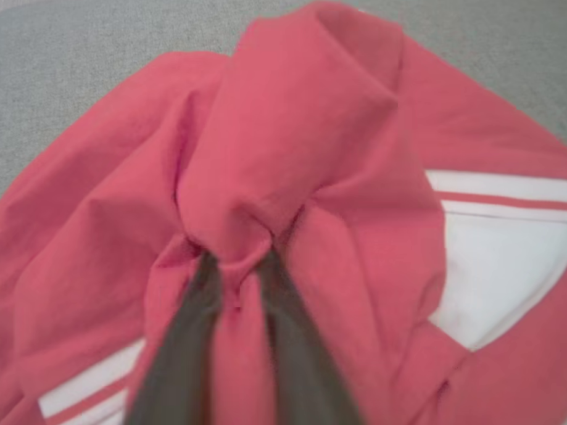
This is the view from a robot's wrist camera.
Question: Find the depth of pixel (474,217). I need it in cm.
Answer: 12

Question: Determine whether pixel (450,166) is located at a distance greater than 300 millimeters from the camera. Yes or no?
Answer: no

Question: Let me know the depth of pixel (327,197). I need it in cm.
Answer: 10

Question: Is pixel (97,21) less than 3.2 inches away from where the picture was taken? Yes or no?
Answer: no

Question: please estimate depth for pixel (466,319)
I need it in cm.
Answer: 10

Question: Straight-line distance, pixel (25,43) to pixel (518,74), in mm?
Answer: 307

